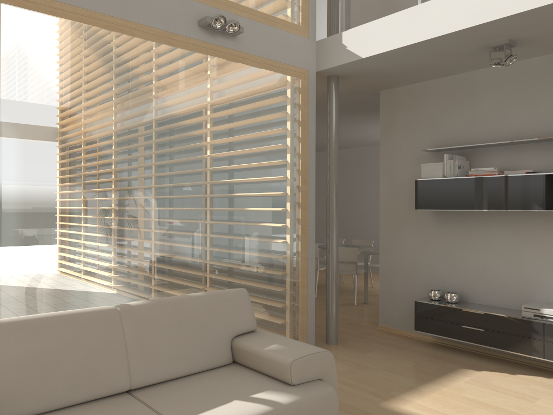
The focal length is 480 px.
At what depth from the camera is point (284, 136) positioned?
441 cm

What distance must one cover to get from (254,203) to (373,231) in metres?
6.44

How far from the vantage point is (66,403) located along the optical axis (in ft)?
7.31

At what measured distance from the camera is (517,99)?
4318 millimetres

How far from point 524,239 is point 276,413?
3.05 m

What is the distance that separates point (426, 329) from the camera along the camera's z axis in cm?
466

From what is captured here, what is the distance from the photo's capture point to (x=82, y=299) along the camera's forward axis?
321 cm

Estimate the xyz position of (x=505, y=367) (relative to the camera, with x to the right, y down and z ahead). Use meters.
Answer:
(1.98, 1.38, 4.15)

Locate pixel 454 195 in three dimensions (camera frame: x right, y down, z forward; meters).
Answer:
(1.65, -0.11, 4.45)

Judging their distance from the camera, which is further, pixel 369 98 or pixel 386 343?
pixel 369 98

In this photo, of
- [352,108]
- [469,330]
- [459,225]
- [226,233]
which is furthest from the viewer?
[352,108]

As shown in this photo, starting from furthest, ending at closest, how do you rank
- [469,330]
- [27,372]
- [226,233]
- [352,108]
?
1. [352,108]
2. [469,330]
3. [226,233]
4. [27,372]

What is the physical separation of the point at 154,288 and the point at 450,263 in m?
2.93

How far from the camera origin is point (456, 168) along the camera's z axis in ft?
14.7

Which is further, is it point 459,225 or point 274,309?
point 459,225

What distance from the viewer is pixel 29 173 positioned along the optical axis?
299 cm

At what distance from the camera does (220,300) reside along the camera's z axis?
9.69ft

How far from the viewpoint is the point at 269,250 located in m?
4.29

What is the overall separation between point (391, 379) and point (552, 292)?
1599 millimetres

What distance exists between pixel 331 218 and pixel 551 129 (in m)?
2.08

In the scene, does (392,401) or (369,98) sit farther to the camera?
(369,98)

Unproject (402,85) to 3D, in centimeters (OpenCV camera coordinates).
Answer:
(136, -132, 517)

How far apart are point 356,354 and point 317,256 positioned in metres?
2.93
